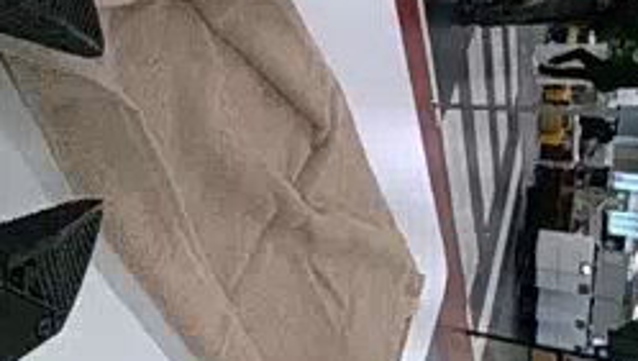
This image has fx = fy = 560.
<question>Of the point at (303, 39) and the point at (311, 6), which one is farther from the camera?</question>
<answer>the point at (311, 6)</answer>
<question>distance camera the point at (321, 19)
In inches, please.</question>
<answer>about 19.4 in</answer>
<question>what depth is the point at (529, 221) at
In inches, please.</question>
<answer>about 353.6 in</answer>
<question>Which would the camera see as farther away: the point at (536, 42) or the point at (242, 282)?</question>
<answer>the point at (536, 42)</answer>
